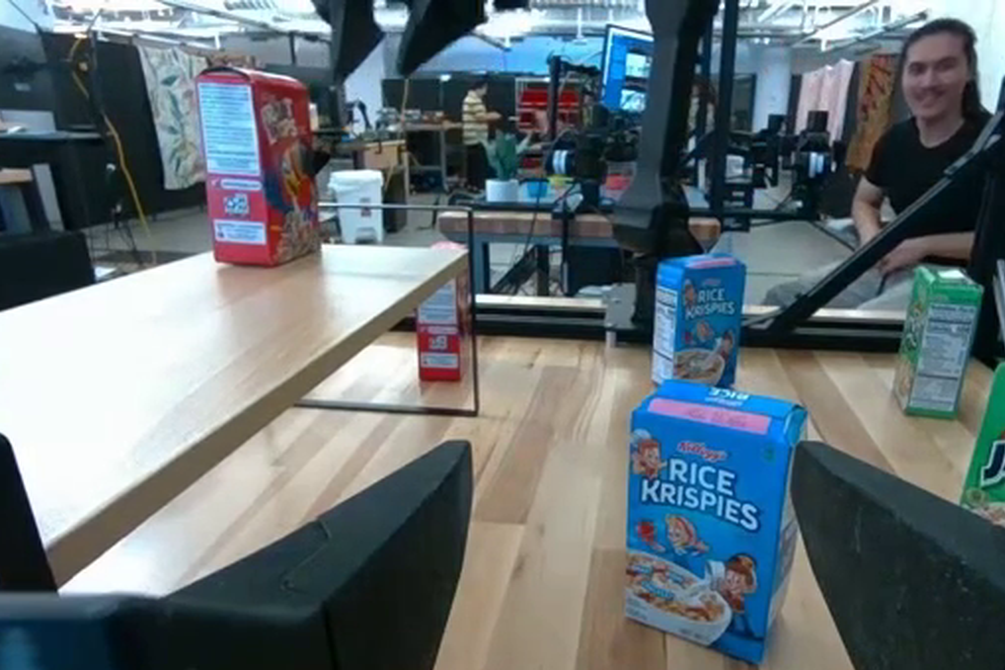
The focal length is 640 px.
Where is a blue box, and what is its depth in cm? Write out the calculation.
Pixel: (717, 518)
Edges: (627, 508), (783, 531)
Apparent size = sqrt((783 - 627)**2 + (531 - 508)**2) = 158 px
Physical size ~ 7.4 cm
Distance from the camera = focal length * physical size / apparent size = 640 * 7.4 / 158 = 30.0 cm
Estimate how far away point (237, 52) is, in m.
4.15
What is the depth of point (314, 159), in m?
0.49
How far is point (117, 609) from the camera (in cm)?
3.6
